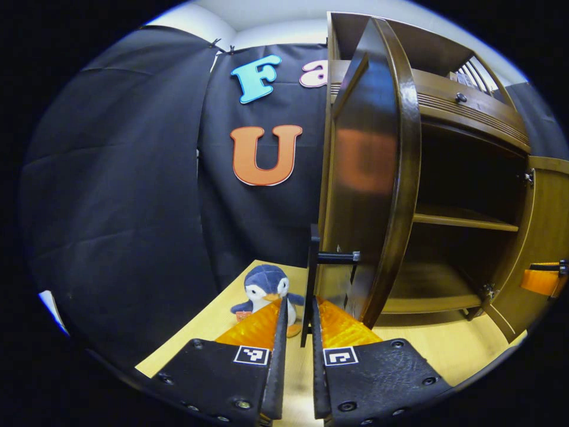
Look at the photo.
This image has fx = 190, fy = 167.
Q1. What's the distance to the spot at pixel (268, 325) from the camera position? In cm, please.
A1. 9 cm

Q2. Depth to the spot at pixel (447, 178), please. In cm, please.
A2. 42 cm

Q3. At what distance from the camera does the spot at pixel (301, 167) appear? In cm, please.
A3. 68 cm

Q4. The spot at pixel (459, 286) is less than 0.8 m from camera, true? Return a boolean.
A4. True

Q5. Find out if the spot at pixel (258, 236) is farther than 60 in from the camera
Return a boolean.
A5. False

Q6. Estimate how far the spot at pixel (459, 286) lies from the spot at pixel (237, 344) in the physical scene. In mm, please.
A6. 640 mm

